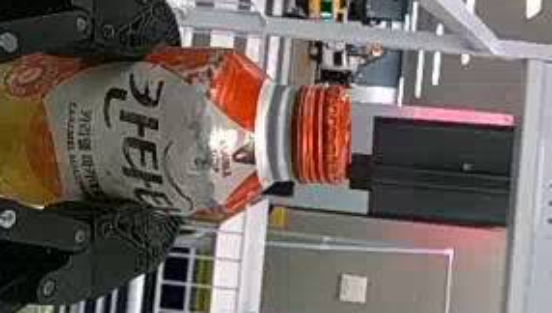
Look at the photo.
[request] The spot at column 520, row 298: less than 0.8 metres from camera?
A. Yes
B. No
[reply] A
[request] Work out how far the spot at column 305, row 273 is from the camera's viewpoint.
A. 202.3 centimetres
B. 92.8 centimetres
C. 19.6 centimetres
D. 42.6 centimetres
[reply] A
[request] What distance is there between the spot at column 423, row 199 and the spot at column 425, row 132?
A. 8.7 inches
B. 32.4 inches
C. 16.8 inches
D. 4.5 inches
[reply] A
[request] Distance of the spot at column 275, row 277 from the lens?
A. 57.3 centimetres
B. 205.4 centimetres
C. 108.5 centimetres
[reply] B
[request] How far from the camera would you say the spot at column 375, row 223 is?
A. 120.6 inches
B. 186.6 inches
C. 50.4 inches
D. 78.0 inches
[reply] D
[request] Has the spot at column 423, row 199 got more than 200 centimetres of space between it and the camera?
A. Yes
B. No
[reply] B
